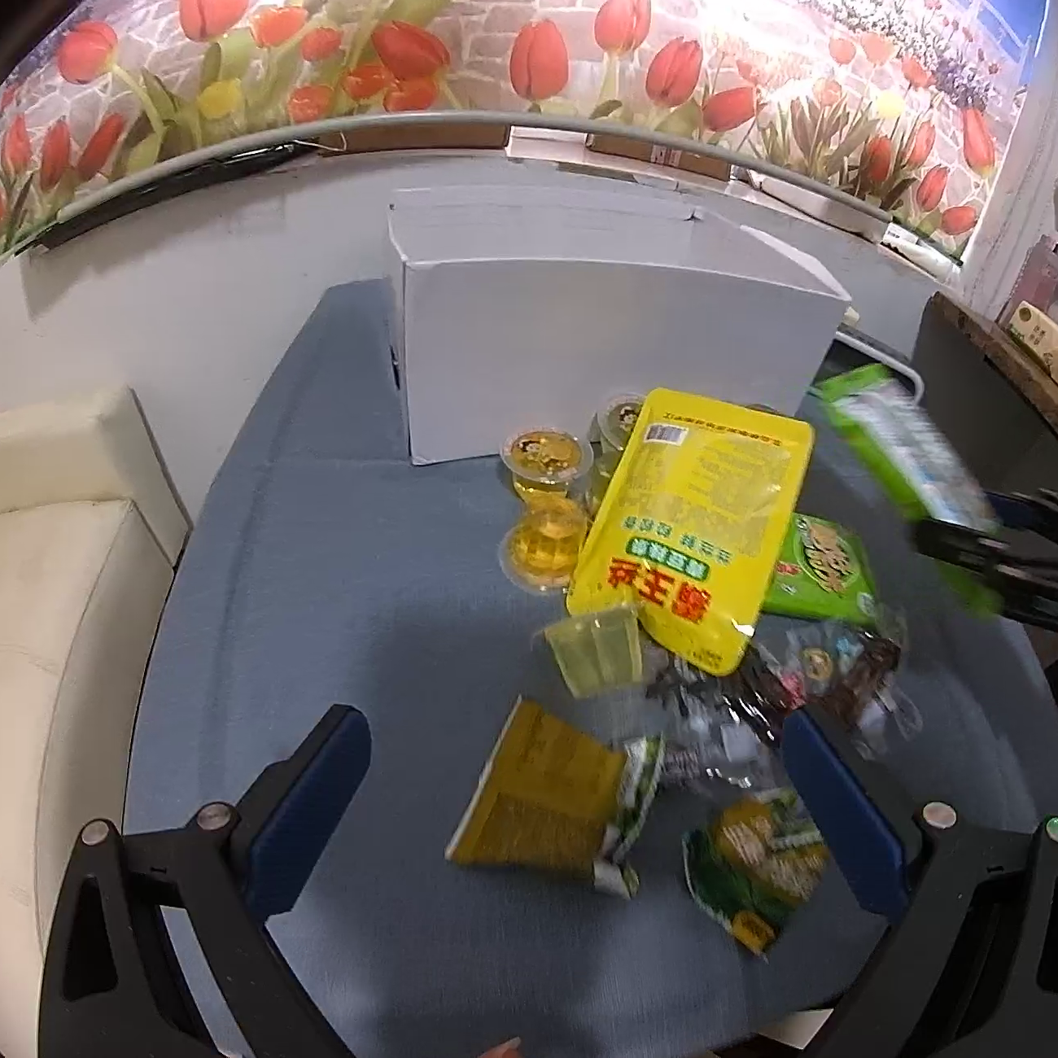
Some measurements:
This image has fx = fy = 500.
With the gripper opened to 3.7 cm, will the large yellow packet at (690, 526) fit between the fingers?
no
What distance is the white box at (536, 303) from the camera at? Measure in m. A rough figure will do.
around 0.21 m
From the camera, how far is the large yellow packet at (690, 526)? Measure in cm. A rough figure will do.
around 21 cm
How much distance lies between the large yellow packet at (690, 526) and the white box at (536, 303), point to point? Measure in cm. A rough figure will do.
around 13 cm
